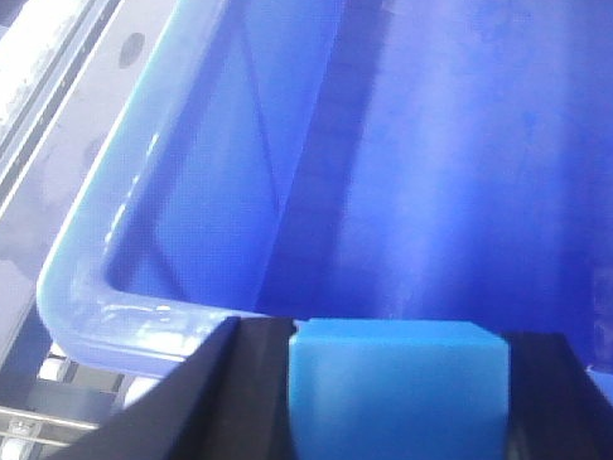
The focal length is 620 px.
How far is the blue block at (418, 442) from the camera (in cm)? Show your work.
Actual size ≈ 3.1 cm
Edges: (294, 442), (502, 442)
Size in the image = 502 − 294 = 208 px
Distance = focal length × actual size ÷ size in the image = 620 × 3.1 ÷ 208 = 9.2 cm
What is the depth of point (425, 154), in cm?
40.8
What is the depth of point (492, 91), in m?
0.443
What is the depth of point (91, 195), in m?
0.181
